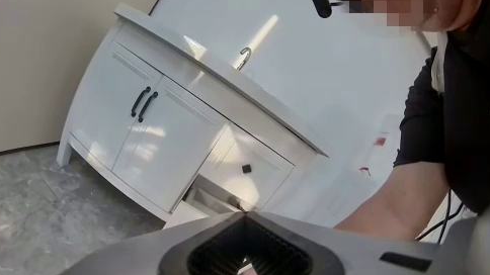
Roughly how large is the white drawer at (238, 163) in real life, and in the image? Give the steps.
True size ≈ 29.3 cm
Edges: (214, 147), (277, 189)
Size in the image = √((277 − 214)² + (189 − 147)²) = 76 px
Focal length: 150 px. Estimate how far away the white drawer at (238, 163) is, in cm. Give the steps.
Distance from the camera = focal length × true size / size in the image = 150 × 29.3 / 76 = 57.8 cm
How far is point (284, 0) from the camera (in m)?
0.92
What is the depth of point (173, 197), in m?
0.56
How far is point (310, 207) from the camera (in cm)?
101.5
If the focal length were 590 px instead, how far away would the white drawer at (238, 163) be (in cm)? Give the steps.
Distance from the camera = focal length × true size / size in the image = 590 × 29.3 / 76 = 227.5 cm
